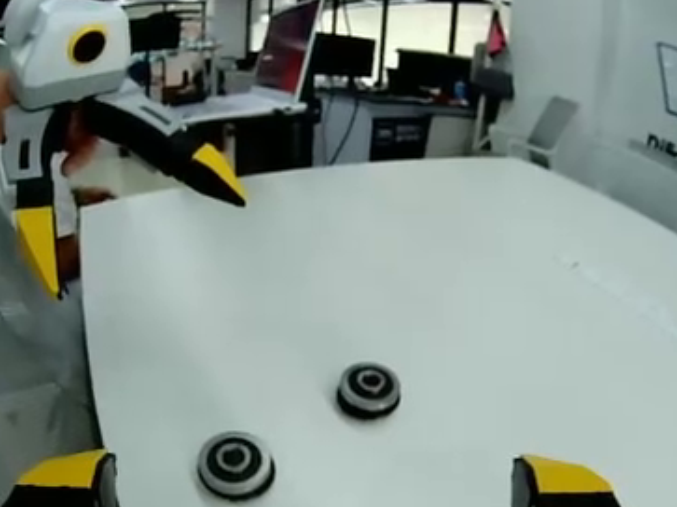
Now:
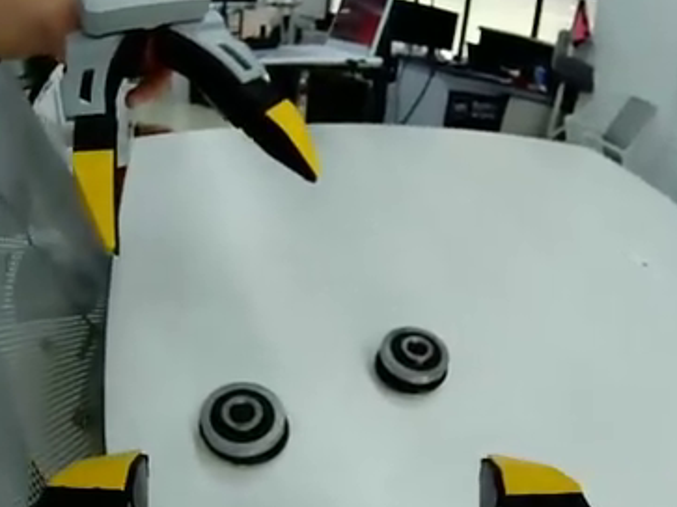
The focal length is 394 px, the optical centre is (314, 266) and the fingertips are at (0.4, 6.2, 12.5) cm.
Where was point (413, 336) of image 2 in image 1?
[366, 370]
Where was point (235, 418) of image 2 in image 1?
[228, 462]
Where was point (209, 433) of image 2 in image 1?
[207, 476]
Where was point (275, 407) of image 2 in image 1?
[261, 449]
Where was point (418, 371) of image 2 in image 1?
[375, 400]
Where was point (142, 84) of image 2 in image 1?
[72, 154]
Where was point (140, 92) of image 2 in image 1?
[73, 161]
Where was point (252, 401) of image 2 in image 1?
[241, 447]
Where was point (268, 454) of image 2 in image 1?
[259, 490]
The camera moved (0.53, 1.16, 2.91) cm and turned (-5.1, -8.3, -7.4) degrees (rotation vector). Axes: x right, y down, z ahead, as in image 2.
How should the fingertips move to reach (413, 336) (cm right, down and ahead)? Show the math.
In image 1: (366, 370)
Lens distortion: small
Without the rotation = (366, 370) rotated by (5.1, 8.3, 7.4) degrees = (412, 345)
Parallax in y = 345 - 336 = 9 px, too small to triangulate
Depth by eye ≈ 22.7 cm
Right of the camera ≈ 5.9 cm
Down from the camera ≈ 4.2 cm
Offset = (right, down, depth) - fingertips = (5.9, 4.2, 22.7) - (0.4, 6.2, 12.5) = (5.5, -2.0, 10.2) cm
Between the fingers? no
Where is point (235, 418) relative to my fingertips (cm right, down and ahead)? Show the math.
In image 1: (228, 462)
Lens distortion: too large to triangulate
Depth by eye ≈ 17.5 cm
Right of the camera ≈ -3.7 cm
Down from the camera ≈ 7.2 cm
Offset = (right, down, depth) - fingertips = (-3.7, 7.2, 17.5) - (0.4, 6.2, 12.5) = (-4.1, 1.0, 5.0) cm
Between the fingers? no
